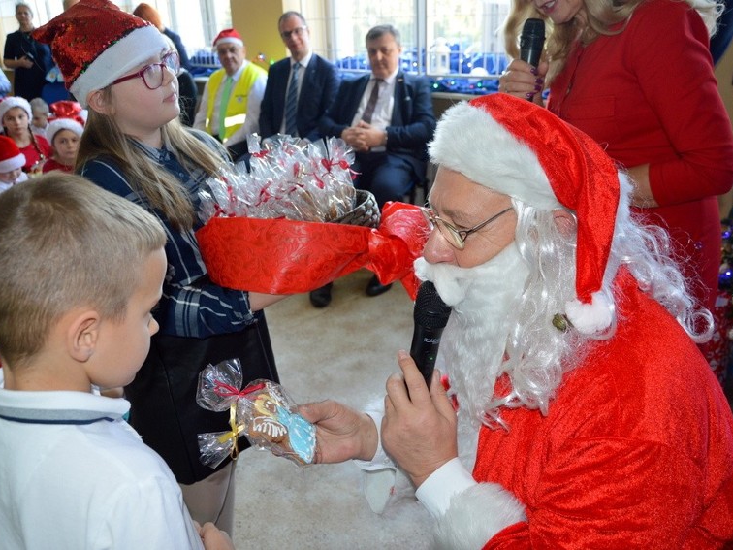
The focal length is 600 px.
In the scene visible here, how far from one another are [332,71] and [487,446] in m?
4.83

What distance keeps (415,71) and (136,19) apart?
15.9ft

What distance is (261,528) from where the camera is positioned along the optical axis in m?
2.57

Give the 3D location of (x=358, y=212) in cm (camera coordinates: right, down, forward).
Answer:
(-2, -15, 148)

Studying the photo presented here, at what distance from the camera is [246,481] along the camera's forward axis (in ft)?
9.28

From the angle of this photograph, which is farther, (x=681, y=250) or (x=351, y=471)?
(x=351, y=471)

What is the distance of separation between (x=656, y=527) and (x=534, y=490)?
0.23 metres

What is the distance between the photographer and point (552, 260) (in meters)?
1.24

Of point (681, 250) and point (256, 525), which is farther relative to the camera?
point (256, 525)

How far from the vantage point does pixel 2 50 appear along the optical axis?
12.2 m

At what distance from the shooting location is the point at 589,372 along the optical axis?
1.18 metres

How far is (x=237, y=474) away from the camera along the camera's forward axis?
2.87 m

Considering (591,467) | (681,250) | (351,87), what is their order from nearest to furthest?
(591,467)
(681,250)
(351,87)

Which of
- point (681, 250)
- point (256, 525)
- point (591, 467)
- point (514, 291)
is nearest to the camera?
point (591, 467)

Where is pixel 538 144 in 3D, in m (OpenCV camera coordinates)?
(0.35, -0.27, 1.22)

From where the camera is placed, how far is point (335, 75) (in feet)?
18.3

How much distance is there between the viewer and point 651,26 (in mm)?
1809

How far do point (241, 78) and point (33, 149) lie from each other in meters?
2.16

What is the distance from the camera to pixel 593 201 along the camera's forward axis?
1160 millimetres

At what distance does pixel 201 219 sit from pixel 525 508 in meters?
1.15

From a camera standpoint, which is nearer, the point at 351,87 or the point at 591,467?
the point at 591,467

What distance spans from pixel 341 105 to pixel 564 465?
15.3ft

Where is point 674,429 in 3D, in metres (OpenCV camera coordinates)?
(0.55, 0.28, 1.08)
